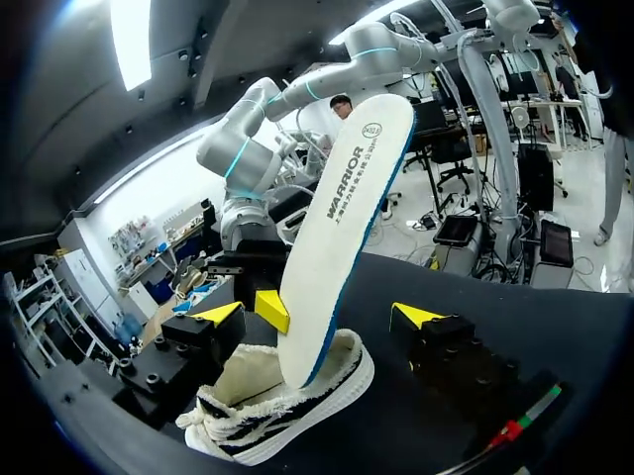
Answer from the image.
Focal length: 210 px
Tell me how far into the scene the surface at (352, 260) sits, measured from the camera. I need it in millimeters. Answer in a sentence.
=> In camera coordinates, the surface at (352, 260) has a depth of 113 mm.
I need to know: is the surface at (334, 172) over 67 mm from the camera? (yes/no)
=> Yes
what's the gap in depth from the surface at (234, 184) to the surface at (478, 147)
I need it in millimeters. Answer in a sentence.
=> Seen from the camera, the surface at (478, 147) lies further off than the surface at (234, 184) by about 1805 mm.
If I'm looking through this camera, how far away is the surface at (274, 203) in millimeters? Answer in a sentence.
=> The depth of the surface at (274, 203) is 1348 mm.
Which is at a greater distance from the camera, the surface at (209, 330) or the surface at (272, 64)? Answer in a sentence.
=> Seen from the camera, of the surface at (209, 330) and the surface at (272, 64) the further one is the surface at (272, 64).
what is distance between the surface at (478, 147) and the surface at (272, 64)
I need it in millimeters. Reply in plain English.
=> Straight-line distance, the surface at (478, 147) to the surface at (272, 64): 4329 mm.
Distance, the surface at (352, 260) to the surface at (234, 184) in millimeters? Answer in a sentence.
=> The straight-line distance between the surface at (352, 260) and the surface at (234, 184) is 318 mm.
